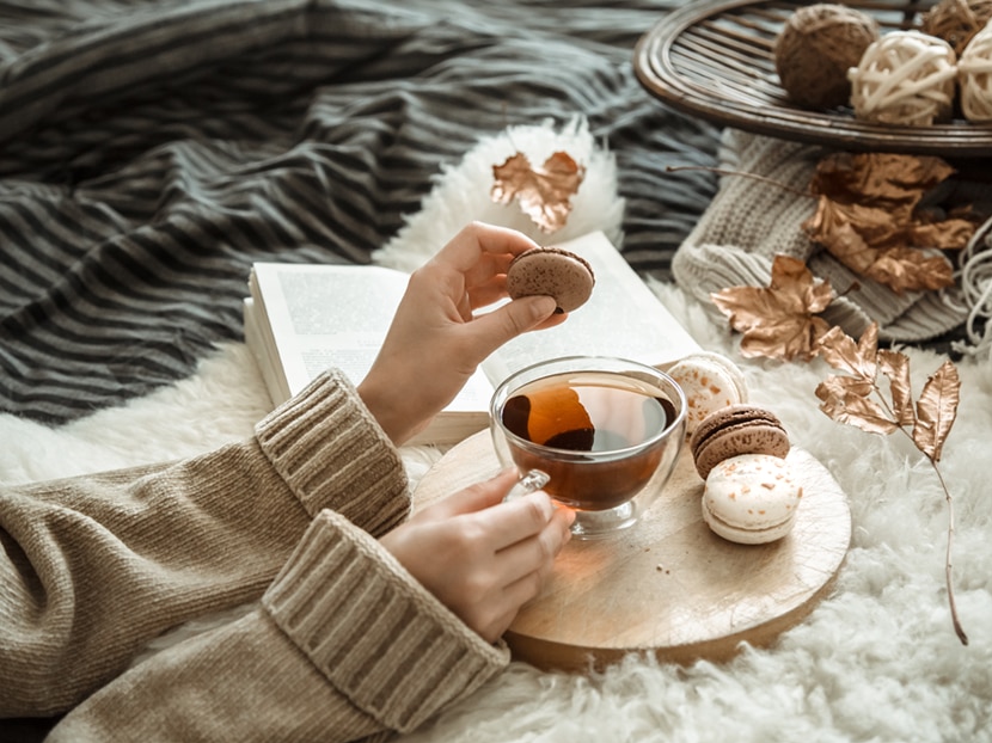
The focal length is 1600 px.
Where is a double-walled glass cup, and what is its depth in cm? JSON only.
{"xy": [593, 435], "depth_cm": 85.1}
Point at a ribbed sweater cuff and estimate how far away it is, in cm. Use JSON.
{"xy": [375, 627], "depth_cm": 76.8}
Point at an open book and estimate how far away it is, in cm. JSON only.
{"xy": [371, 301], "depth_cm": 105.3}
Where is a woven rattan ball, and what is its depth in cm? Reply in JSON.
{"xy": [905, 80], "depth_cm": 105.2}
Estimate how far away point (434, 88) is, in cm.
128.8
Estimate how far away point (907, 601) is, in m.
0.82
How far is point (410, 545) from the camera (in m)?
0.78
